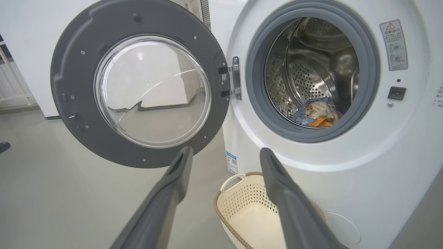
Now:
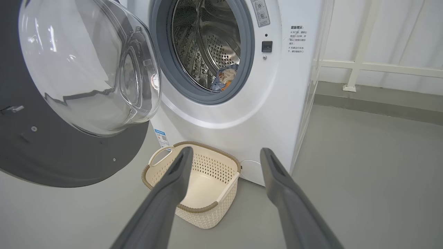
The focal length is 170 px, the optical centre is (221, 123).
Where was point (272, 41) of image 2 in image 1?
[406, 88]
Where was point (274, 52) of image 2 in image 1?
[407, 101]
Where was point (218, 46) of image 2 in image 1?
[305, 75]
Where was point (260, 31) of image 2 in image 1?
[390, 75]
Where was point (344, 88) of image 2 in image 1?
out of view
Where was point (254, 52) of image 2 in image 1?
[375, 96]
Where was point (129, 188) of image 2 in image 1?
[194, 206]
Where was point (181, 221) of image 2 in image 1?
out of view
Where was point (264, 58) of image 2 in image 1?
[390, 105]
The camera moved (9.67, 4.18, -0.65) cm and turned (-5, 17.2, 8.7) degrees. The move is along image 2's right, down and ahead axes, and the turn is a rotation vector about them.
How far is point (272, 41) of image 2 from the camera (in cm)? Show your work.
Same point in image 1: (406, 88)
Lens distortion: too large to triangulate
Estimated depth ≈ 33.6 cm
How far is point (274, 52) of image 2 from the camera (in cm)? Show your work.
Same point in image 1: (407, 101)
Lens distortion: too large to triangulate
Estimated depth ≈ 34.2 cm
